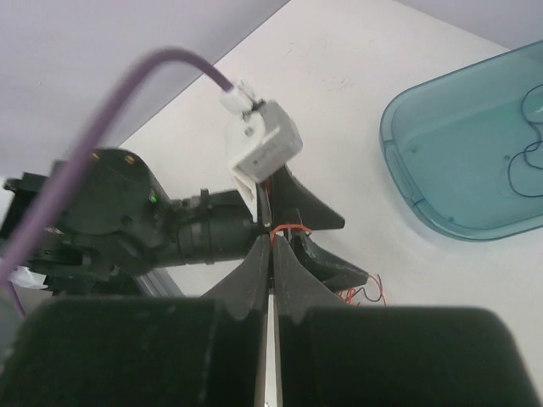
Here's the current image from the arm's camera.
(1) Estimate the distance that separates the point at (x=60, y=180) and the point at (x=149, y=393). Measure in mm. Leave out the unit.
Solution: 205
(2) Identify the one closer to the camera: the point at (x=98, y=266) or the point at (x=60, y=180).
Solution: point at (x=60, y=180)
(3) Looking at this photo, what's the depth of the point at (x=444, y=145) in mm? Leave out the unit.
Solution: 538
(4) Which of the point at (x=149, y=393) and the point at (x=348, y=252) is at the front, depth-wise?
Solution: point at (x=149, y=393)
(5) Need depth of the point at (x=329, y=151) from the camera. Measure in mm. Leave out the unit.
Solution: 583
